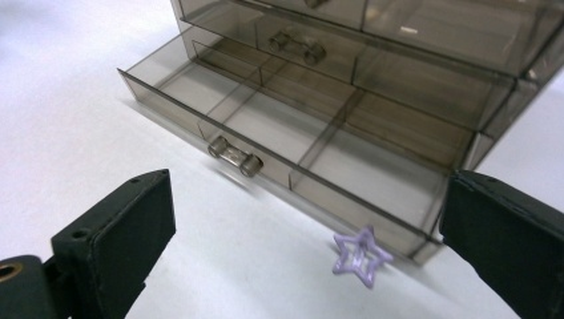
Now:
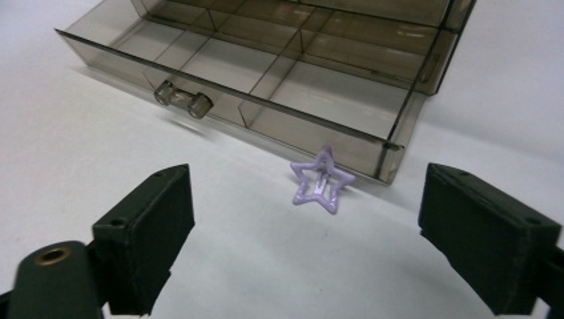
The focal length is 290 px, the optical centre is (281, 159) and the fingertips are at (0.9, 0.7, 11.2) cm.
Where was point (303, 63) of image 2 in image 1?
[344, 131]
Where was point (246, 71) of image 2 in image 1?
[290, 131]
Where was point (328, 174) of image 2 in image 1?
[366, 248]
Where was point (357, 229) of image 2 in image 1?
[391, 307]
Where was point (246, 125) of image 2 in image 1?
[290, 187]
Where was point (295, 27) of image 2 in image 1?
[341, 100]
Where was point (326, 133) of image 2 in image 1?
[366, 212]
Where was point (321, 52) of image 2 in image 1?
[361, 124]
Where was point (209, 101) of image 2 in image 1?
[261, 163]
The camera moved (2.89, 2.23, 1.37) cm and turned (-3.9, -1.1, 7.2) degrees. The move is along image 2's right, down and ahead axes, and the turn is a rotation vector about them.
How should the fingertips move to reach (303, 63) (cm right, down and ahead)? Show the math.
In image 1: (344, 131)
Lens distortion: small
Without the rotation = (344, 131) rotated by (3.9, 1.1, -7.2) degrees = (345, 103)
Shift in x = 345 − 303 = 42 px
Pixels from centre = 345 − 281 = 64 px
Depth = (focal length × move right − pixels from centre × move ahead) ÷ shift = (290 × 2.89 − 64 × 1.37) ÷ 42 = (838.1 − 87.68) ÷ 42 = 750.42 ÷ 42 = 17.9 cm
Right of the camera = (x − centre x) × depth ÷ focal length = (303 − 281) × 17.9 ÷ 290 = 1.4 cm
Down from the camera = (y − centre y) × depth ÷ focal length = (63 − 159) × 17.9 ÷ 290 = -5.9 cm
Offset = (right, down, depth) − fingertips = (1.4, -5.9, 17.9) − (0.9, 0.7, 11.2) = (0.5, -6.6, 6.7) cm
If I closed now, would that point be between the fingertips? no
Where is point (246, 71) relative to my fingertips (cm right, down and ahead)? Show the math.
In image 1: (290, 131)
Lens distortion: small
Without the rotation = (290, 131) rotated by (3.9, 1.1, -7.2) degrees = (291, 110)
Shift in x = 291 − 246 = 45 px
Pixels from centre = 291 − 281 = 10 px
Depth = (focal length × move right − pixels from centre × move ahead) ÷ shift = (290 × 2.89 − 10 × 1.37) ÷ 45 = (838.1 − 13.7) ÷ 45 = 824.4 ÷ 45 = 18.3 cm
Right of the camera = (x − centre x) × depth ÷ focal length = (246 − 281) × 18.3 ÷ 290 = -2.2 cm
Down from the camera = (y − centre y) × depth ÷ focal length = (71 − 159) × 18.3 ÷ 290 = -5.6 cm
Offset = (right, down, depth) − fingertips = (-2.2, -5.6, 18.3) − (0.9, 0.7, 11.2) = (-3.1, -6.3, 7.1) cm
If I closed now, would that point be between the fingertips? no
